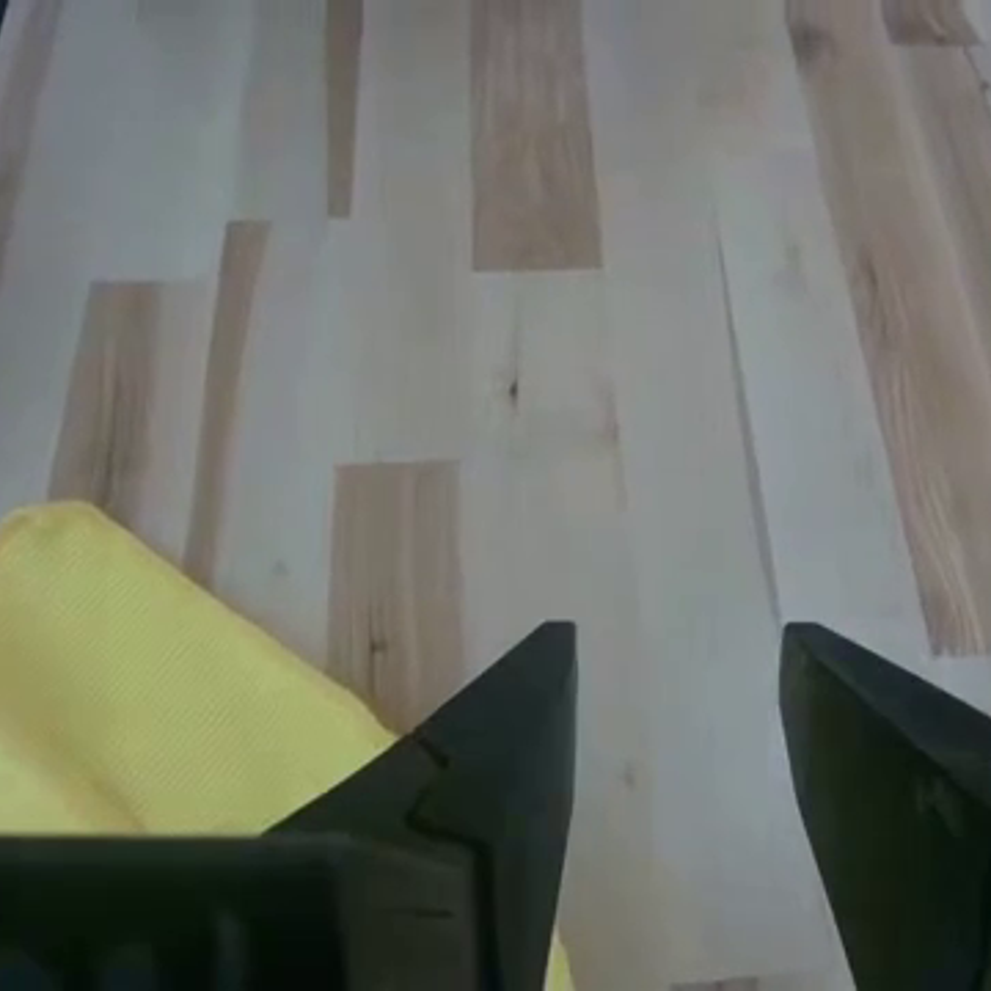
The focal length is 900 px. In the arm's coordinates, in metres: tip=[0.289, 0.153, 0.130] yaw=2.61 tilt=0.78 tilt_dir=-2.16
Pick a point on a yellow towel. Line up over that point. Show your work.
Yellow towel: pixel (116, 717)
Going straight down, the gripper lands at: (604, 791)
Gap right in the picture ≈ -0.133 m
Gap up in the picture ≈ 0.017 m
Picture right, in the arm's axes = (cos(yaw), sin(yaw)) = (cos(2.61), sin(2.61)) = (-0.862, 0.507)
Picture up, in the arm's axes = (-sin(yaw), cos(yaw)) = (-0.507, -0.862)
Move = gap right × picture right + gap up × picture up = -0.133 × (-0.862, 0.507) + 0.017 × (-0.507, -0.862) = (0.106, -0.082) m
New position = tip + move = (0.289, 0.153) + (0.106, -0.082) = (0.395, 0.071) m
Distance to move = √(0.106² + (-0.082)²) = 0.134 m
Already lined up (within 0.02 m)? 0.134 ≥ 0.02, so no
